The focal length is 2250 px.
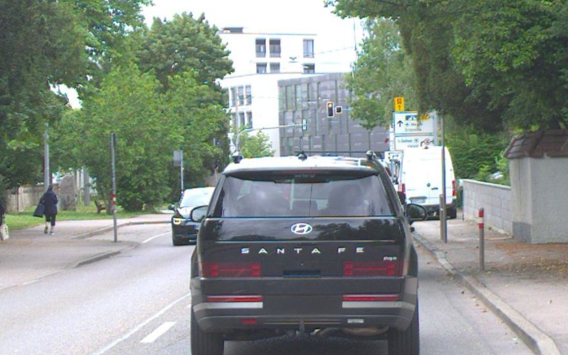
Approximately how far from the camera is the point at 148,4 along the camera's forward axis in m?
78.6

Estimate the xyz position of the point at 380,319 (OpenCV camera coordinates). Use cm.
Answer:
(76, 110, 1760)

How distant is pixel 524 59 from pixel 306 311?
13.9 meters

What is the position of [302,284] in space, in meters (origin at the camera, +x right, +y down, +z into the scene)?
(0.14, 0.83, 17.45)

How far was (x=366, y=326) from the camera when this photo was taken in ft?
57.4

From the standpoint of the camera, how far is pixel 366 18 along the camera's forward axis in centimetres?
3582

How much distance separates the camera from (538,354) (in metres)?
20.9

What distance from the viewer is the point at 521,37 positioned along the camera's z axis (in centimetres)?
3066

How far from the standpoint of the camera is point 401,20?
34.9 m

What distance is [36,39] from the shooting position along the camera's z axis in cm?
4687

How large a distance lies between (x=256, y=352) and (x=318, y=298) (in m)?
1.09

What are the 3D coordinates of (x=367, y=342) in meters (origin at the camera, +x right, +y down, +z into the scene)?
(0.65, 1.27, 17.51)

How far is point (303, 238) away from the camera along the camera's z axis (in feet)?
57.2

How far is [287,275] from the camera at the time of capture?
17.4 metres
